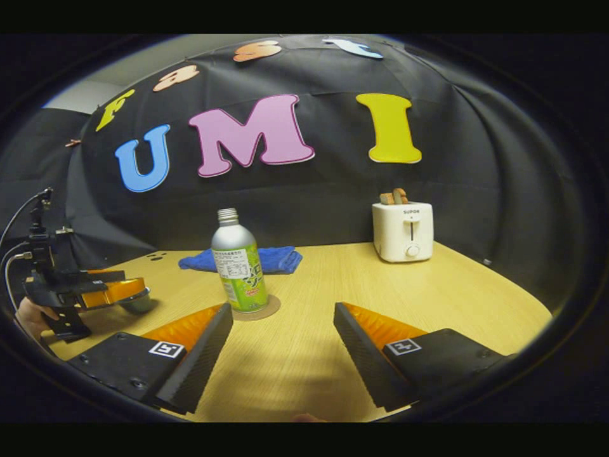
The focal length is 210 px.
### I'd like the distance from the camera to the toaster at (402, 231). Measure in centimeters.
40.3

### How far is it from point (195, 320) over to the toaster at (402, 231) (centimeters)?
41.5

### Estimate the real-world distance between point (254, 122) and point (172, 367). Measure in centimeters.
63.7

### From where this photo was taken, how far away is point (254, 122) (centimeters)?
51.5

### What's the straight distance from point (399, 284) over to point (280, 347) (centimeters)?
25.5

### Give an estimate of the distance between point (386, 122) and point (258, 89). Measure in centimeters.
40.5

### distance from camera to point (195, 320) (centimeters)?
10.8

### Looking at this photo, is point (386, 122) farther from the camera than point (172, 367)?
yes

